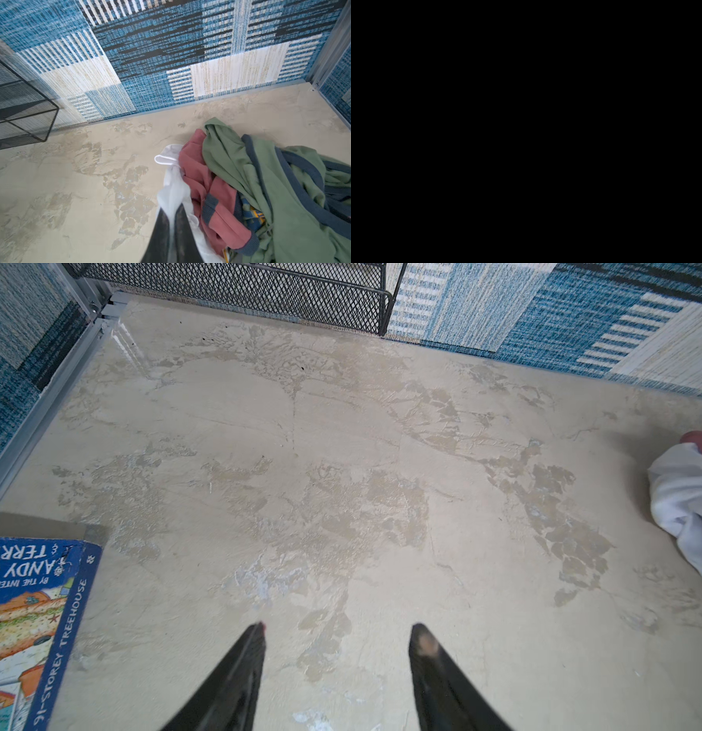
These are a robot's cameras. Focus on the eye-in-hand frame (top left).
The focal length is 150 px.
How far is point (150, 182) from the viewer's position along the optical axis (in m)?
0.366

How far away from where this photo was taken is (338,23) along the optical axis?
344mm

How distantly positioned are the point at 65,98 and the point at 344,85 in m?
0.793

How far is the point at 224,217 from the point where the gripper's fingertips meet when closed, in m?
0.144

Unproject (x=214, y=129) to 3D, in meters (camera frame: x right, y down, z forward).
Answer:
(0.080, -0.003, 0.306)

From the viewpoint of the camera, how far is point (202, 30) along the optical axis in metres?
0.350

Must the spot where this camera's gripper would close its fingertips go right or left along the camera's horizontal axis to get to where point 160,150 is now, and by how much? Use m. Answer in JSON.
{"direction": "left", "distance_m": 0.040}

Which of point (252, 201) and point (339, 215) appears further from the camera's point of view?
point (339, 215)

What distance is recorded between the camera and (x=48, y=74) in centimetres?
40.8

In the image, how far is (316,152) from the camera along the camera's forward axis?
226mm

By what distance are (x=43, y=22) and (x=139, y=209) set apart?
0.445 meters

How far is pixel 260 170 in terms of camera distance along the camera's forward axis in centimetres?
22.7

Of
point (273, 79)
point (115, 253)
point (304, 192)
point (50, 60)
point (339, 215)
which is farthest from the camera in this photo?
point (273, 79)

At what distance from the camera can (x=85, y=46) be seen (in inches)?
14.18

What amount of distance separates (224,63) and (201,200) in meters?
0.345

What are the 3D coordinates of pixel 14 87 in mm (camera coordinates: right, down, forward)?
(-471, -122, 418)

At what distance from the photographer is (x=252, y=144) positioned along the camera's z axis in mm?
258

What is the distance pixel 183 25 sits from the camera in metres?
0.340

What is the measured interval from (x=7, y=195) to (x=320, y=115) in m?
0.894

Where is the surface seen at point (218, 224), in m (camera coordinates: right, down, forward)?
(0.059, 0.121, 0.209)

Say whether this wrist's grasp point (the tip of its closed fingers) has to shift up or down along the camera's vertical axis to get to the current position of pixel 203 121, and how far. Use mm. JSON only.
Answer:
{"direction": "up", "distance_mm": 76}

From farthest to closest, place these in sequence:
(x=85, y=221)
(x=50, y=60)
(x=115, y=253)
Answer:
(x=50, y=60) → (x=85, y=221) → (x=115, y=253)

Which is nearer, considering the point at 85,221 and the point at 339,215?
the point at 339,215

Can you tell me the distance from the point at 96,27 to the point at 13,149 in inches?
22.26

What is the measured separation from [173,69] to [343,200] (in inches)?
16.88

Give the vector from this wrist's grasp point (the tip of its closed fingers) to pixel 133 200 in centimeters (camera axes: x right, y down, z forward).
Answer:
(-9.7, 10.4, 25.6)

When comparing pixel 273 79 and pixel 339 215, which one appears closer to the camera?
pixel 339 215
